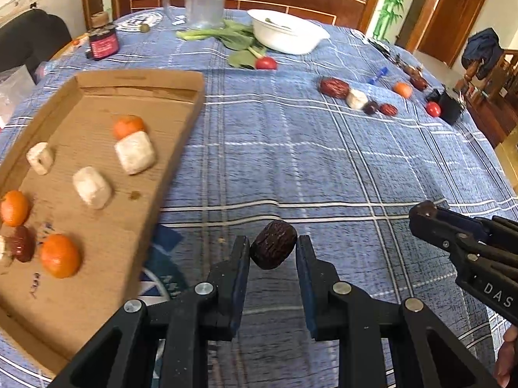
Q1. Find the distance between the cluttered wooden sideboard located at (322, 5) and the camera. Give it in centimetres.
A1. 76.1 centimetres

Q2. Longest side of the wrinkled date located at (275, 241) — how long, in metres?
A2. 0.027 metres

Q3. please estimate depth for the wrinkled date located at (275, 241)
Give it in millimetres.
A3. 118 millimetres

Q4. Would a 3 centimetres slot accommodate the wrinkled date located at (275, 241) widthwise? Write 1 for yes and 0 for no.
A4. 1

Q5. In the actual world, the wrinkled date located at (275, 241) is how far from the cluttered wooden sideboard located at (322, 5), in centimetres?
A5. 99.8 centimetres

